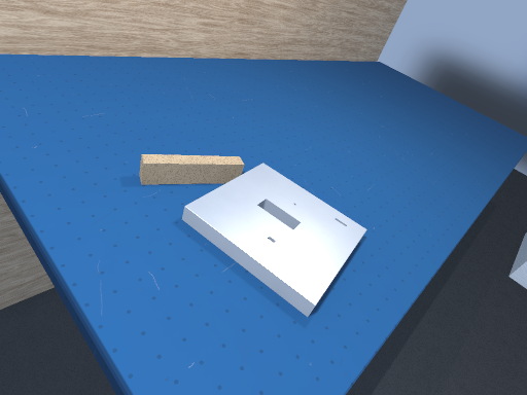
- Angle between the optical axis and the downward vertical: 54 degrees
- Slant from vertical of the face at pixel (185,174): 0 degrees
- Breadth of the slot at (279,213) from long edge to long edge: 2.5cm
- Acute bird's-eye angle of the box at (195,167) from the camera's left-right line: 24 degrees
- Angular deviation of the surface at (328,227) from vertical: 90 degrees
